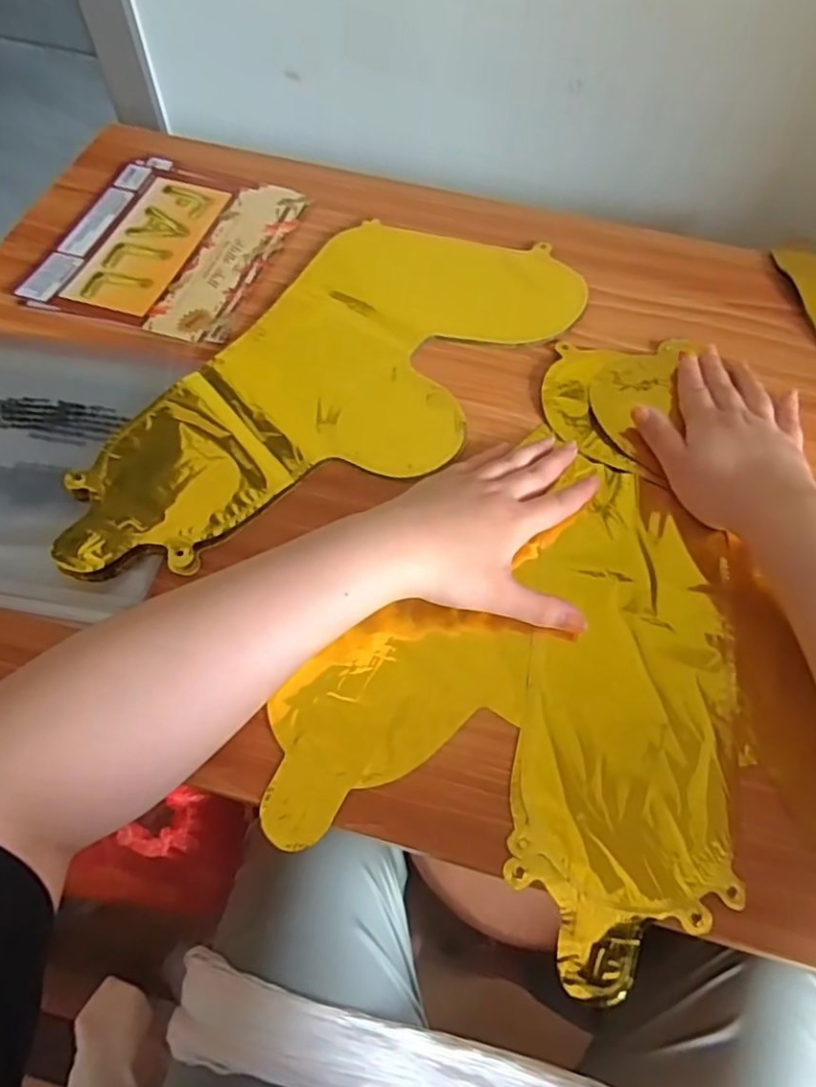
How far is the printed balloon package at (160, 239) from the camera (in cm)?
53.9
